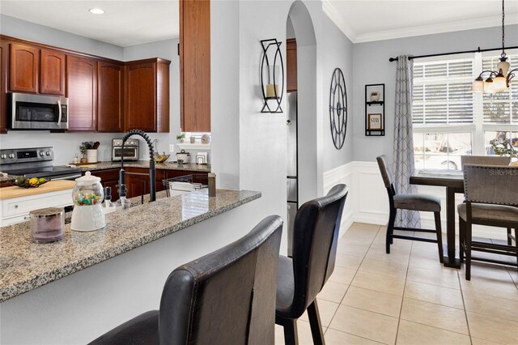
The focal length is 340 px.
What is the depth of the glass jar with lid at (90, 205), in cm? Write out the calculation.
Opposite edges: (88, 171), (88, 231)
True span ≈ 20.7 cm
Span in the image = 231 − 171 = 60 px
Distance = focal length × true span ÷ span in the image = 340 × 20.7 ÷ 60 = 117.3 cm
